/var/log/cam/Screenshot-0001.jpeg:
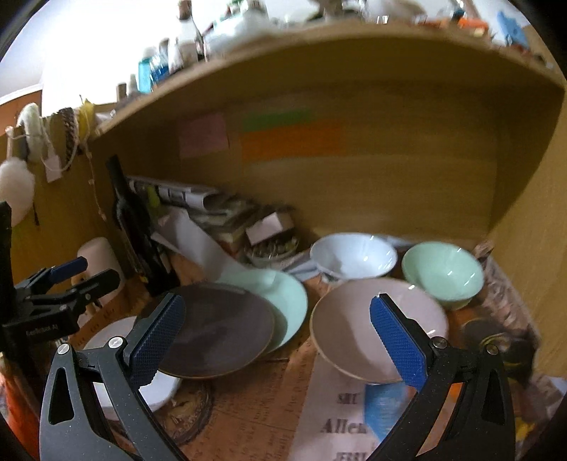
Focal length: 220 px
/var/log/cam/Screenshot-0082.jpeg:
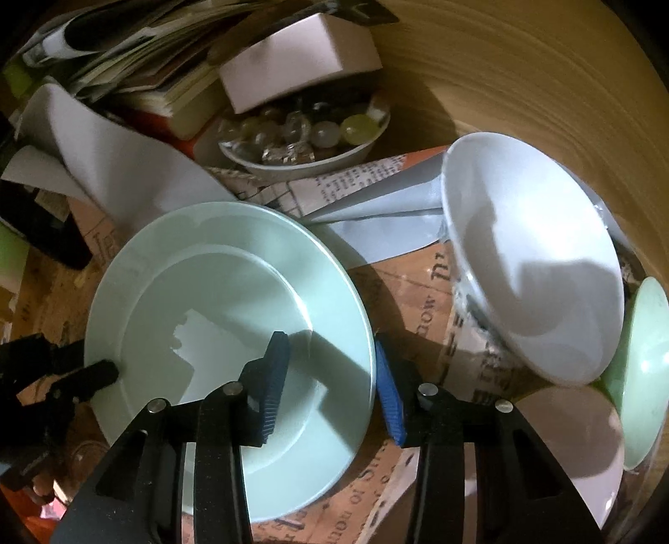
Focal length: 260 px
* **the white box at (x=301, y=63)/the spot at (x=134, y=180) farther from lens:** spot at (x=134, y=180)
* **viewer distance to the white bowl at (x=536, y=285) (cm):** 13
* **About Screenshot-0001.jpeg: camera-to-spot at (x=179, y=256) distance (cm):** 38
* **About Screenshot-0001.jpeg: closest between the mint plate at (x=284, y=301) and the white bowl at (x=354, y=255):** mint plate
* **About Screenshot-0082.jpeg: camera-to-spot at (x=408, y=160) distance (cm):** 12
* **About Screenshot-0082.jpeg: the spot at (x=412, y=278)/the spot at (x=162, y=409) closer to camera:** spot at (x=162, y=409)
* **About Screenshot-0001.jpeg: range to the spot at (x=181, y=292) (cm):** 34
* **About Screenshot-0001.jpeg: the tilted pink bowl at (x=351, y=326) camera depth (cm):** 26
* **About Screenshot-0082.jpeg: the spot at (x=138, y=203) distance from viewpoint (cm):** 13
